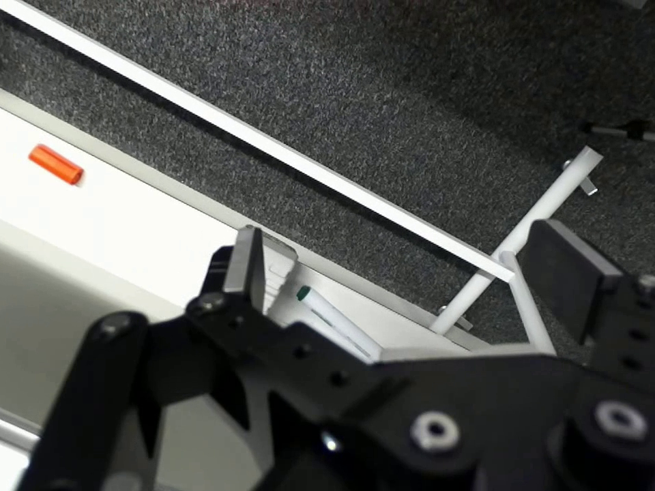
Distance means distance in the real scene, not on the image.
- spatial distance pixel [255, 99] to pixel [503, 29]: 54.3 cm
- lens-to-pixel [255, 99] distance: 107.4 cm
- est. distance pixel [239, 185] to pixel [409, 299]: 51.7 cm
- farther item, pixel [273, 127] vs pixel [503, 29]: pixel [273, 127]
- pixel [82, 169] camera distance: 71.2 cm
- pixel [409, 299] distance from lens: 119.7 cm
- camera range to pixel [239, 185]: 116.3 cm
